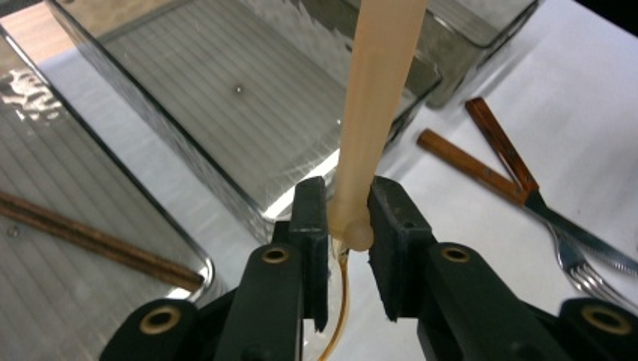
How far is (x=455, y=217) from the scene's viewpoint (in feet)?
0.840

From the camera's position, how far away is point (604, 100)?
33.4 centimetres

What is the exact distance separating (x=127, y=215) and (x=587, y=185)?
0.375 m

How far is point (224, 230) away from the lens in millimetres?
230

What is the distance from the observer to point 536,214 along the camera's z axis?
0.258 meters

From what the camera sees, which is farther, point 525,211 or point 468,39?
point 525,211

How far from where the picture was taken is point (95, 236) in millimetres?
208

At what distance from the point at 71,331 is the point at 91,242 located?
52 mm

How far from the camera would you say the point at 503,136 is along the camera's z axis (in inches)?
11.17

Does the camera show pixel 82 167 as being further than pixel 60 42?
No

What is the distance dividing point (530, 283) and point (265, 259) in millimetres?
248

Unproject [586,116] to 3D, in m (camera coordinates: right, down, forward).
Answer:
(0.267, -0.063, 0.320)

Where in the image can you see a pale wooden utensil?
(376, 106)

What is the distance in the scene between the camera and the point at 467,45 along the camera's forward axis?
9.30 inches

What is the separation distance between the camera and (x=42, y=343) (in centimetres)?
18.7

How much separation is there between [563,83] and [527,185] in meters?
0.153

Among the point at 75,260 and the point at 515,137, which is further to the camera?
the point at 515,137

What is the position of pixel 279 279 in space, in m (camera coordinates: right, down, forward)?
(-0.007, 0.019, 0.063)
